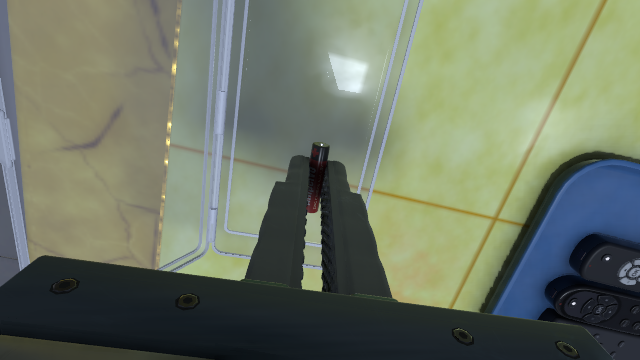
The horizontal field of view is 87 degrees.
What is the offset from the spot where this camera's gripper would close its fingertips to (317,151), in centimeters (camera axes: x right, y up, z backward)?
(0.1, 1.4, 1.5)

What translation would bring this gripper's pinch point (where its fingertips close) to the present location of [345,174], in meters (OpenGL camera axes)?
(0.017, 0.001, 0.021)

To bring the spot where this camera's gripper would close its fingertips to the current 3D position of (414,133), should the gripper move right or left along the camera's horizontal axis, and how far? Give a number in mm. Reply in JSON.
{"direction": "right", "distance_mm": 75}

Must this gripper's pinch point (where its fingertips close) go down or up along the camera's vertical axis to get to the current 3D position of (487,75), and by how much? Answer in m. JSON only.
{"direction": "up", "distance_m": 0.073}

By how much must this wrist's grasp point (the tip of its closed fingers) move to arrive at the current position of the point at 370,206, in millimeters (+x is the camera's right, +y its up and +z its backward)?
(45, -24, -73)

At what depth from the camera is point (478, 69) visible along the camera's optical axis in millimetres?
241

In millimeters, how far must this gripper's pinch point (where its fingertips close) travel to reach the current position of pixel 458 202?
141

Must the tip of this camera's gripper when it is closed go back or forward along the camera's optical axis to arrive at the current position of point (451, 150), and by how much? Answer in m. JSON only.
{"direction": "forward", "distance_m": 0.056}

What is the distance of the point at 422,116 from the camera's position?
254 mm

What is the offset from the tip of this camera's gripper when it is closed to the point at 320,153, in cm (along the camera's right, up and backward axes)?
(0.3, 1.3, 1.5)

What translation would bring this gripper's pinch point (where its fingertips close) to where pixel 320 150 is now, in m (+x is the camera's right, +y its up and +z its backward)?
(0.003, 0.015, 0.016)

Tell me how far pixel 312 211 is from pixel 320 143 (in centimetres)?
4.3

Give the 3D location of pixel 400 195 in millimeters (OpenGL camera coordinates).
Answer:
(67, -13, -278)

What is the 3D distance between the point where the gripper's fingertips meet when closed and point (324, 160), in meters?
0.016

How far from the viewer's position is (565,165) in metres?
0.270

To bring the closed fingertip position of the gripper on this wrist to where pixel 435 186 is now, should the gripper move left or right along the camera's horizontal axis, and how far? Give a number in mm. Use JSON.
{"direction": "right", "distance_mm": 97}

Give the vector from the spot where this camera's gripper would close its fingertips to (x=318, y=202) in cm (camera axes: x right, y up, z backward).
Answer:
(0.2, -1.6, 0.1)

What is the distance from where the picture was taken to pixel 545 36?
234 millimetres

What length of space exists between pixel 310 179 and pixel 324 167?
0.011 m
